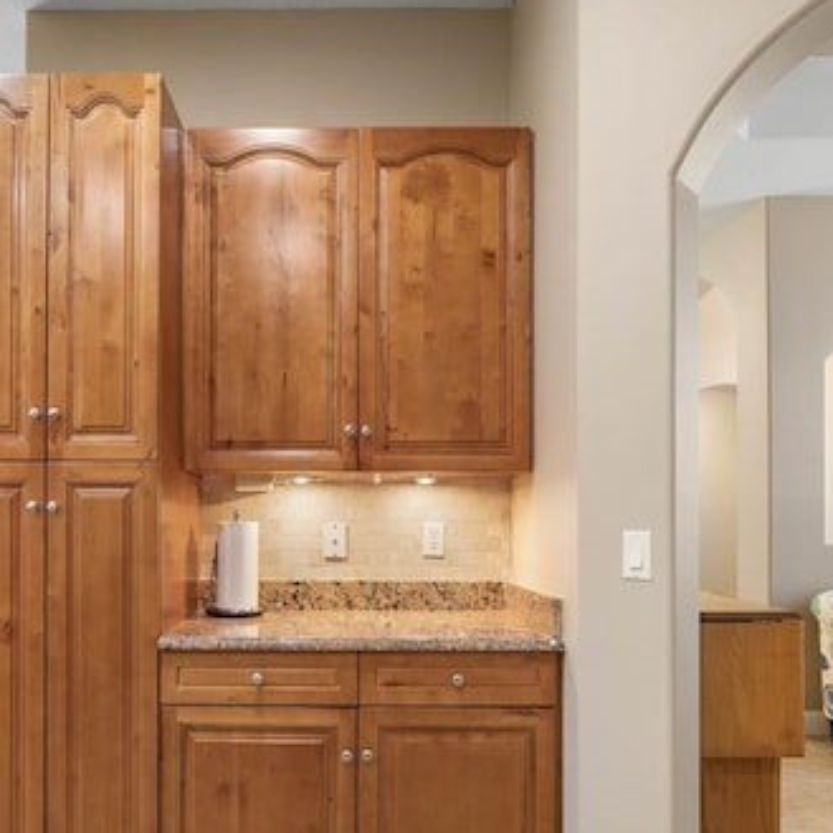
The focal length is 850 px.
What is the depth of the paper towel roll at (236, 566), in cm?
281.2
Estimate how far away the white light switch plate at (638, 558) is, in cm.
213.3
